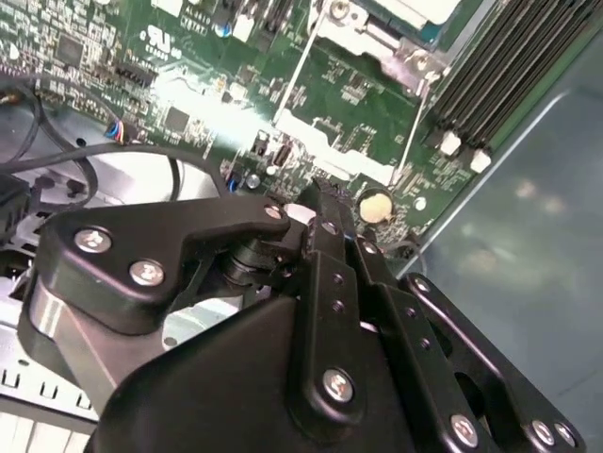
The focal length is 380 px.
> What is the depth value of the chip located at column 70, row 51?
7.2in
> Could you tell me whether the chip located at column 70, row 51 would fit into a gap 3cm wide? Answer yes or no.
Yes
